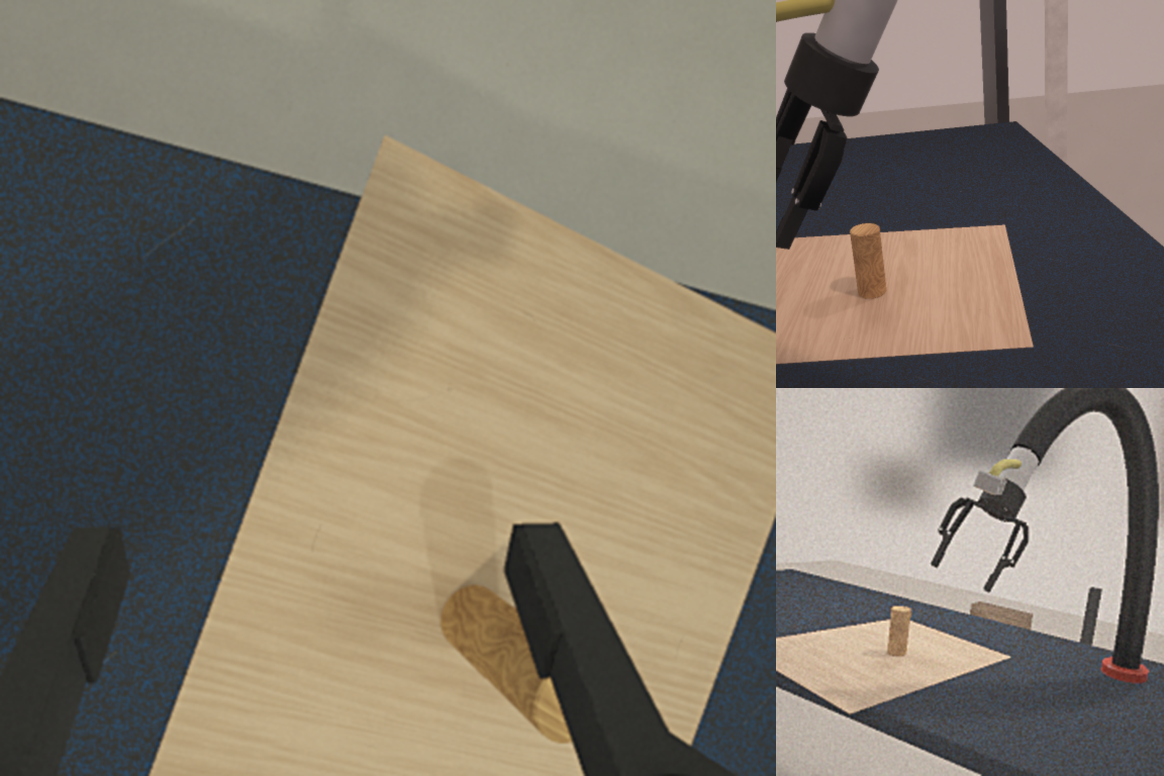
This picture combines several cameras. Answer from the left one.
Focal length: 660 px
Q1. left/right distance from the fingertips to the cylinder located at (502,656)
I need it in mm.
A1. 87 millimetres to the right

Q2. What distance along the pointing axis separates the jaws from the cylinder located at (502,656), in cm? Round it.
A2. 9 centimetres

